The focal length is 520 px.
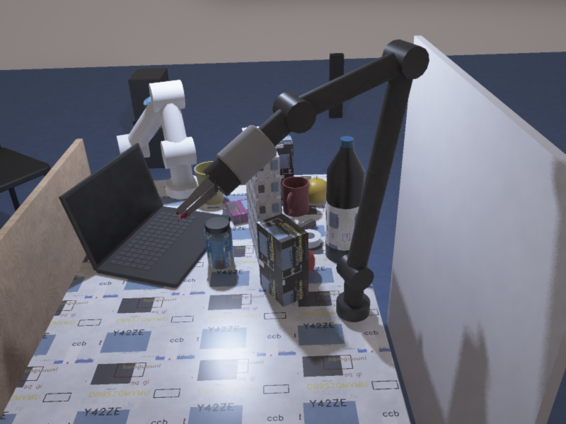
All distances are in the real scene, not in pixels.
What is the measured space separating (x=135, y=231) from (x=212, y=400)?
0.619 metres

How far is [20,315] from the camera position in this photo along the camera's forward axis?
1.218m

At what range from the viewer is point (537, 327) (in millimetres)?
845

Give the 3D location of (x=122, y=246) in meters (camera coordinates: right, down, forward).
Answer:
(-0.414, 0.091, 1.354)

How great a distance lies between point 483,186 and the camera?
104.5cm

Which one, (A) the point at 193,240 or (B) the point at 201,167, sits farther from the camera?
(B) the point at 201,167

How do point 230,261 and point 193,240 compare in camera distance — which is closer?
point 230,261

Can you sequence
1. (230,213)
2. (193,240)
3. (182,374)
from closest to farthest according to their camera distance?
(182,374) → (193,240) → (230,213)

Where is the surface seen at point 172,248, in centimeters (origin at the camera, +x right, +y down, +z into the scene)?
(-28.4, 9.3, 134.2)

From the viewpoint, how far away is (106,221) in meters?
1.314

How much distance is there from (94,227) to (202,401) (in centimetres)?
55.2

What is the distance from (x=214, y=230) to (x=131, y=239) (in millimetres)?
296

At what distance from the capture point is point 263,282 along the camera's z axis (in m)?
1.203

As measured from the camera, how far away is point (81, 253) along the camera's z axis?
160.9 cm

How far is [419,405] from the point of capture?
1610 millimetres

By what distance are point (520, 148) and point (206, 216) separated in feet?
2.840

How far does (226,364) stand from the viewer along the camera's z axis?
1009 mm
